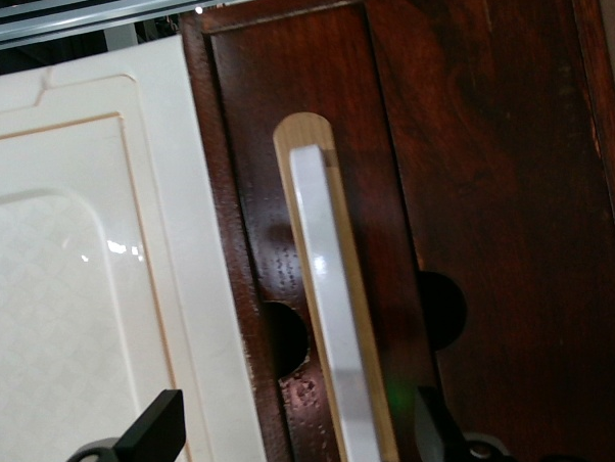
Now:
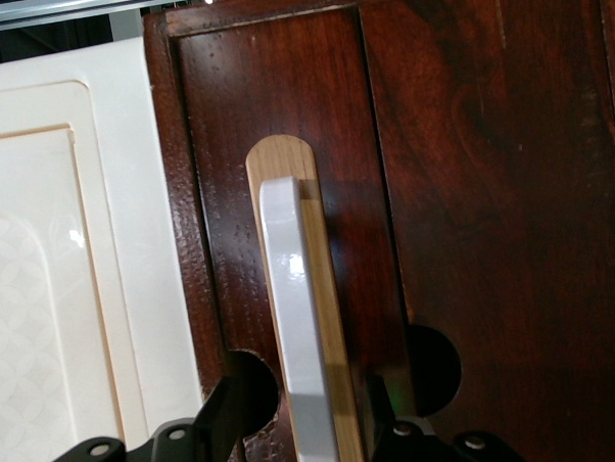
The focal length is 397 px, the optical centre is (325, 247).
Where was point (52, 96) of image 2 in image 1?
[104, 89]
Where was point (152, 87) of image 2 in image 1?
[190, 77]
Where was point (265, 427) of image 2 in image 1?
[297, 368]
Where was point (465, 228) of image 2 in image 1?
[464, 186]
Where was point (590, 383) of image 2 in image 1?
[578, 316]
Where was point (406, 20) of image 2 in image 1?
[405, 11]
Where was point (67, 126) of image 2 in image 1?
[118, 114]
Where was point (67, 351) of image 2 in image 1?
[122, 310]
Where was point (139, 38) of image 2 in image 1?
[176, 37]
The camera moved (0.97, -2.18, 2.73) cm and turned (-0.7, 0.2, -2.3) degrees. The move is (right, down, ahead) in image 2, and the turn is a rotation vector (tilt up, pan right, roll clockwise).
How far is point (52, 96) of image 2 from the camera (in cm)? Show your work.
Same point in image 1: (104, 89)
Lens distortion: small
With the camera's turn undone = (104, 89) rotated by (0.7, -0.2, 2.3) degrees = (108, 74)
Disparity in x = 108 − 52 = 56 px
Pixels from centre = 108 − 325 = -217 px
Depth = (focal length × move right − pixels from centre × move ahead) ÷ disparity = (397 × 0.97 − (-217) × 2.73) ÷ 56 = (385.09 − (-592.41)) ÷ 56 = 977.5 ÷ 56 = 17.5 cm
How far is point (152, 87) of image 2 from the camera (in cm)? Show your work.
Same point in image 1: (190, 77)
Lens distortion: small
With the camera's turn undone = (190, 77) rotated by (0.7, -0.2, 2.3) degrees = (195, 66)
Disparity in x = 195 − 152 = 43 px
Pixels from centre = 195 − 325 = -130 px
Depth = (focal length × move right − pixels from centre × move ahead) ÷ disparity = (397 × 0.97 − (-130) × 2.73) ÷ 43 = (385.09 − (-354.9)) ÷ 43 = 739.99 ÷ 43 = 17.2 cm
